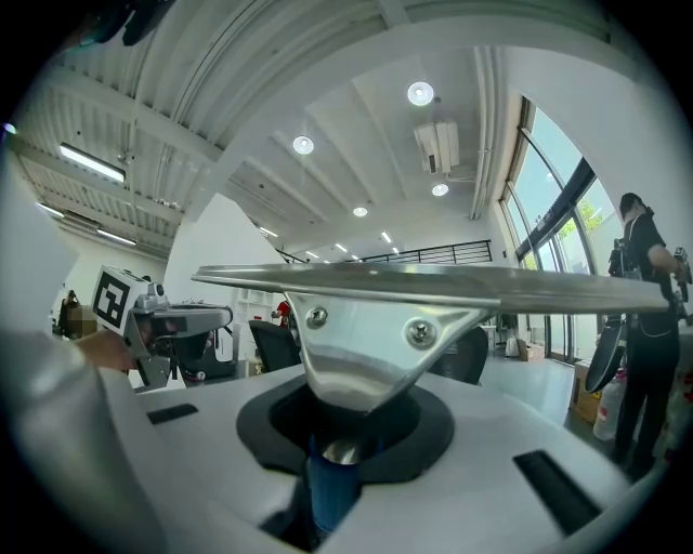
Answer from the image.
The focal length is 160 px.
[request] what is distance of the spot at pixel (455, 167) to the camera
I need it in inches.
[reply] 146.5 in.
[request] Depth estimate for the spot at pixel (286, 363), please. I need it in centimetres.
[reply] 72.2 cm.
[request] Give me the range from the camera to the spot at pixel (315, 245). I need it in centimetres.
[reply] 736.6 cm.
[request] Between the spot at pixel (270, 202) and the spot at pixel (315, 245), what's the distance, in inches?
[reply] 106.1 in.
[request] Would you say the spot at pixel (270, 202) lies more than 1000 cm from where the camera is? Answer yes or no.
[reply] No.
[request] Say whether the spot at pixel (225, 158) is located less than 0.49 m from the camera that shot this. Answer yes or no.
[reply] No.
